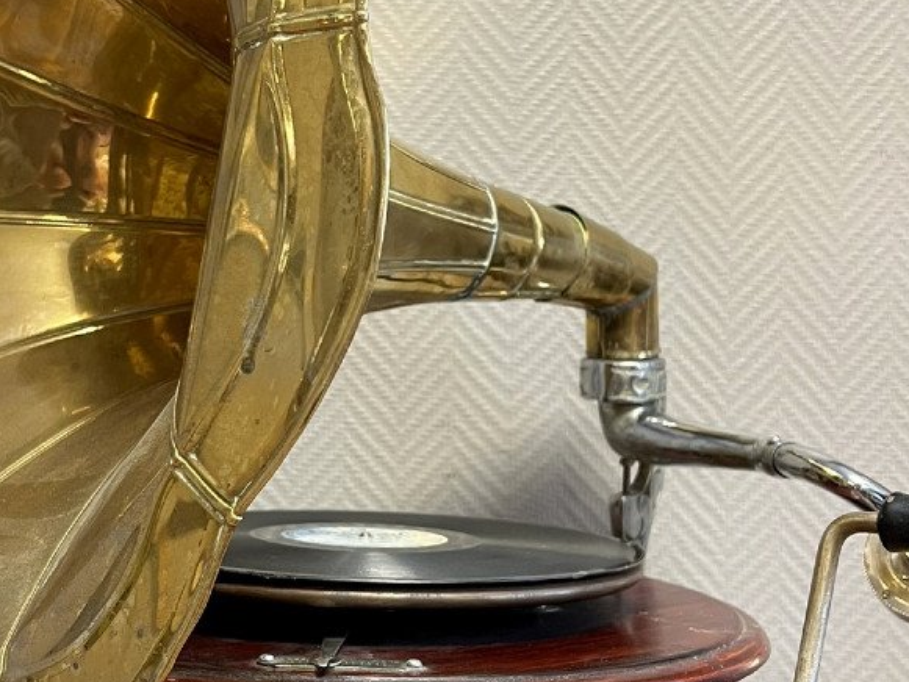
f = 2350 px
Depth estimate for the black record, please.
39.3 inches
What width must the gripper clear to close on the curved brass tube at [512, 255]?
1.8 inches
